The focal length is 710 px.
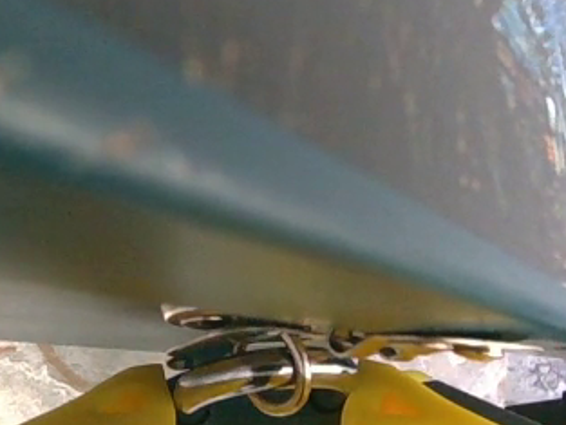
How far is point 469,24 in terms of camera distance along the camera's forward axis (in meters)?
0.08

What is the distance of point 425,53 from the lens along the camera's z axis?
6.6 centimetres

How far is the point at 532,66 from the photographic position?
9.4cm

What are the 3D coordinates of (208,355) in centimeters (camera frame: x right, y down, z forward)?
(-1.0, 1.8, 9.2)

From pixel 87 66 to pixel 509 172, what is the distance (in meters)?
0.06

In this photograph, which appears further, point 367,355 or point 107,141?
point 367,355

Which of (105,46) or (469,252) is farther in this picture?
(469,252)

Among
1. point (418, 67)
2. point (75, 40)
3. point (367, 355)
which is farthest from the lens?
point (367, 355)

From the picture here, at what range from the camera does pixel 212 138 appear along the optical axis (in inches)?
1.64

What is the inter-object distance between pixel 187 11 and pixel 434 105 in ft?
0.10

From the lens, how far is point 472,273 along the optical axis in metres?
0.07

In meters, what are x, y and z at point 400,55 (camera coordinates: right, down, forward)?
(0.010, -0.014, 0.062)

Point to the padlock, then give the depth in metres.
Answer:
[246, 424], 0.098 metres

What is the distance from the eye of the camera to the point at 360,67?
0.06 m

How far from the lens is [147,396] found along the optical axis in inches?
3.27

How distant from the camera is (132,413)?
7.9cm

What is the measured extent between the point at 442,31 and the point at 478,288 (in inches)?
0.99

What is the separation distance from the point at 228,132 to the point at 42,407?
13.7cm
